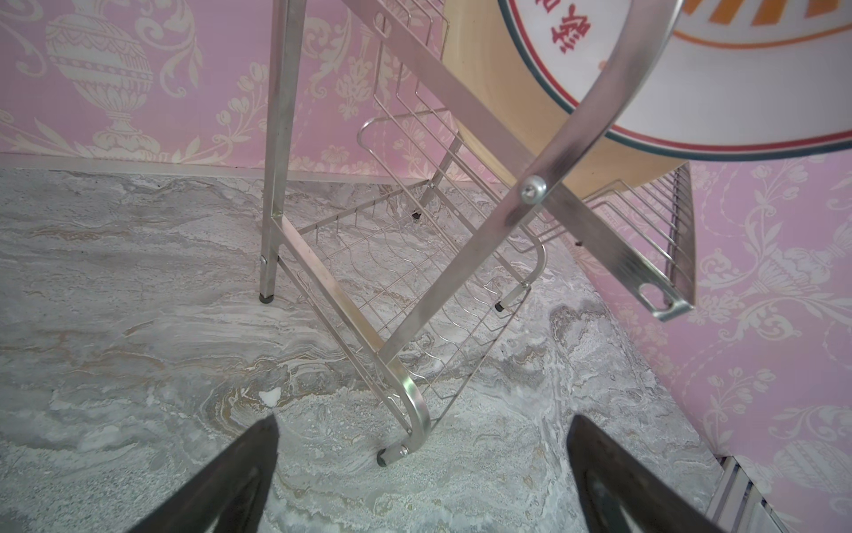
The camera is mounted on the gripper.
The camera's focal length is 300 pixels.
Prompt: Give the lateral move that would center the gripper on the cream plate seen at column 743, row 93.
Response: 13.1 centimeters right.

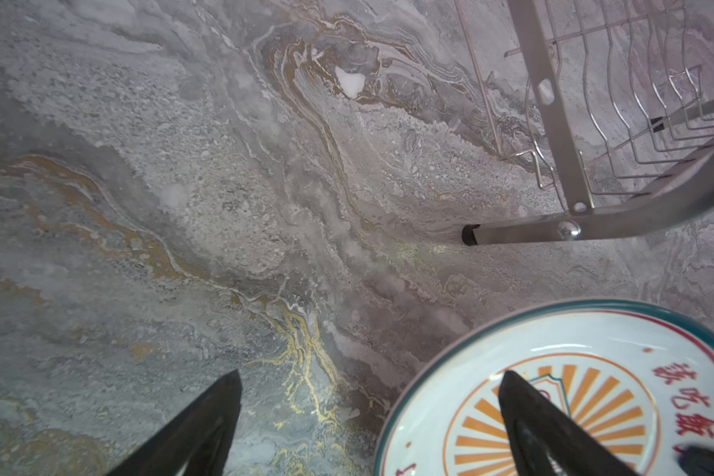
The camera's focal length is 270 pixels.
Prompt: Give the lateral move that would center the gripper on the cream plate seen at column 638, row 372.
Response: 14.0 centimeters right.

